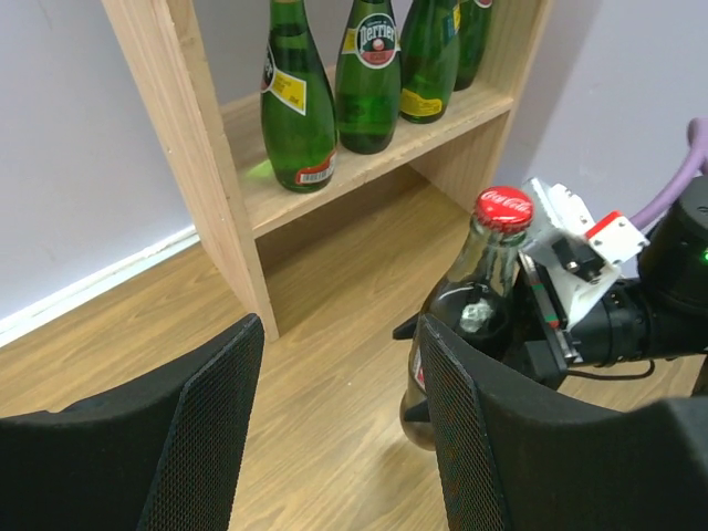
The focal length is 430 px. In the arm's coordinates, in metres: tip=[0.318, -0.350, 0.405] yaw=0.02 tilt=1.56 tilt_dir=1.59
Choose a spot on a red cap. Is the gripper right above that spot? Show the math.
Red cap: pixel (505, 209)
Going straight down, the gripper lands at: (341, 522)
Error right in the image: about 0.074 m
Error up in the image: about 0.067 m
Image right, in the arm's axes = (cos(yaw), sin(yaw)) = (cos(0.02), sin(0.02)) = (1.000, 0.020)
Image up, in the arm's axes = (-sin(yaw), cos(yaw)) = (-0.020, 1.000)
Move = error right * image right + error up * image up = 0.074 * (1.000, 0.020) + 0.067 * (-0.020, 1.000) = (0.073, 0.068) m
New position = tip + move = (0.318, -0.350) + (0.073, 0.068) = (0.391, -0.282) m
Distance to move = sqrt(0.073^2 + 0.068^2) = 0.100 m
Lined up (within 0.02 m)? 0.100 >= 0.02, so no
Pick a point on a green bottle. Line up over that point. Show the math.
Green bottle: pixel (367, 87)
Going straight down, the gripper lands at: (341, 522)
Error right in the image: about 0.019 m
Error up in the image: about 0.312 m
Image right, in the arm's axes = (cos(yaw), sin(yaw)) = (cos(0.02), sin(0.02)) = (1.000, 0.020)
Image up, in the arm's axes = (-sin(yaw), cos(yaw)) = (-0.020, 1.000)
Move = error right * image right + error up * image up = 0.019 * (1.000, 0.020) + 0.312 * (-0.020, 1.000) = (0.013, 0.312) m
New position = tip + move = (0.318, -0.350) + (0.013, 0.312) = (0.331, -0.038) m
Distance to move = sqrt(0.013^2 + 0.312^2) = 0.312 m
Lined up to begin with (within 0.02 m)? 0.312 >= 0.02, so no
